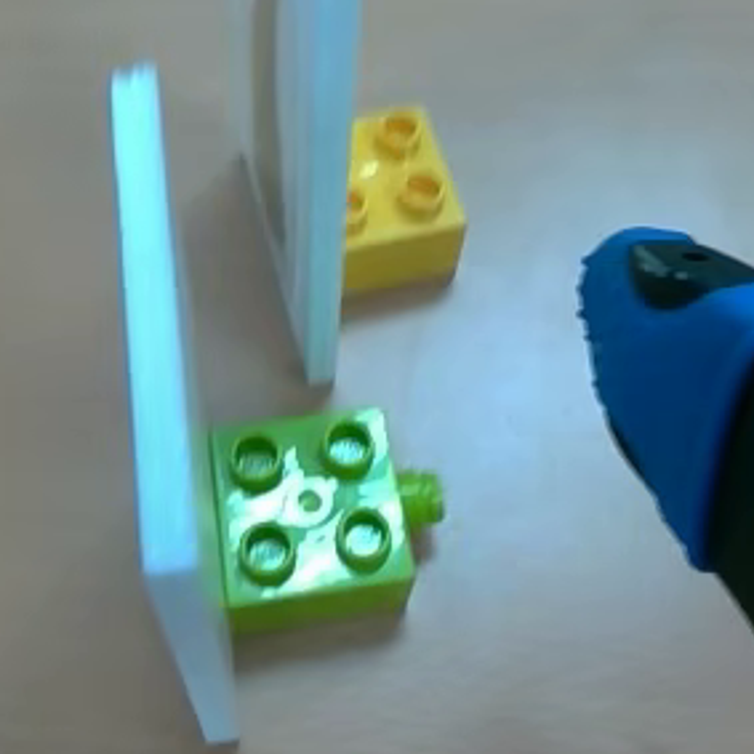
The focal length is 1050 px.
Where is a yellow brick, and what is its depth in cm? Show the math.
Pixel: (403, 198)
Opposite edges: (404, 107), (404, 283)
Size in the image = 283 - 107 = 176 px
Real size: about 3.8 cm
Depth = focal length * real size / size in the image = 1050 * 3.8 / 176 = 22.7 cm
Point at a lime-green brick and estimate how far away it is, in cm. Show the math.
Pixel: (313, 523)
Opposite edges: (318, 417), (340, 616)
Size in the image = sqrt((340 - 318)^2 + (616 - 417)^2) = 200 px
Real size: about 3.5 cm
Depth = focal length * real size / size in the image = 1050 * 3.5 / 200 = 18.4 cm
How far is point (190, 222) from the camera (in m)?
0.25
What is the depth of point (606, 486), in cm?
21.5
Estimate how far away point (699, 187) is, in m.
0.25
